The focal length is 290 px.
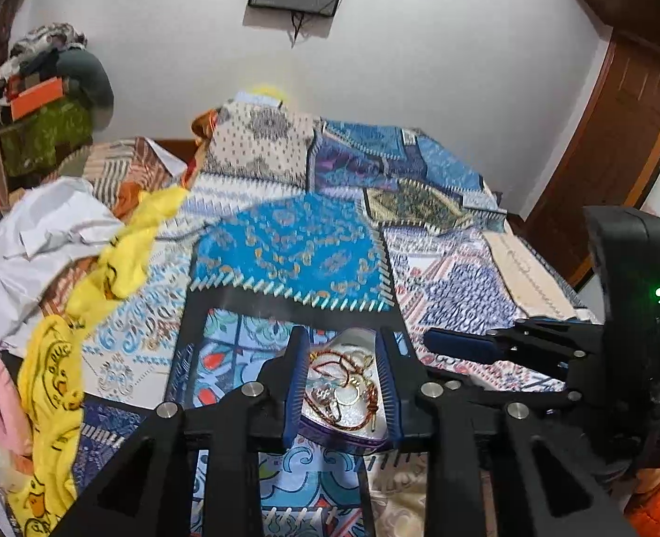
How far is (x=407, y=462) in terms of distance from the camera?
0.171 meters

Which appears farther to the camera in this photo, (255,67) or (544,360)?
(255,67)

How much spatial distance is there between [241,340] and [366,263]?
0.172 m

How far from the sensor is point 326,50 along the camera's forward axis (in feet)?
3.630

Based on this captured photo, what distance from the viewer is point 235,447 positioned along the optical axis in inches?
2.29

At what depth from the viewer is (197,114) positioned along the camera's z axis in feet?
4.038

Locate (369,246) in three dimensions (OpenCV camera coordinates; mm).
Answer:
(50, -28, 365)

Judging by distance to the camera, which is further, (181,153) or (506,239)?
(181,153)

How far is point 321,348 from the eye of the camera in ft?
0.732

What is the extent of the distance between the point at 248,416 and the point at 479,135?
76.85 inches

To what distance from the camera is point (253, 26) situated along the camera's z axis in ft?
3.153

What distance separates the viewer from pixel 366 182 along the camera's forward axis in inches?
24.60

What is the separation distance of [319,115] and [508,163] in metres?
1.372

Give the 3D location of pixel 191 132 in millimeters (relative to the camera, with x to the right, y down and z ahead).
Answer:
(-754, -721, 1291)

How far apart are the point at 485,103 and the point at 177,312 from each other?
186.3 cm

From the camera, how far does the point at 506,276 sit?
359 mm

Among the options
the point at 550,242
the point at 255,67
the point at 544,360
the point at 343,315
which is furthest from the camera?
the point at 550,242
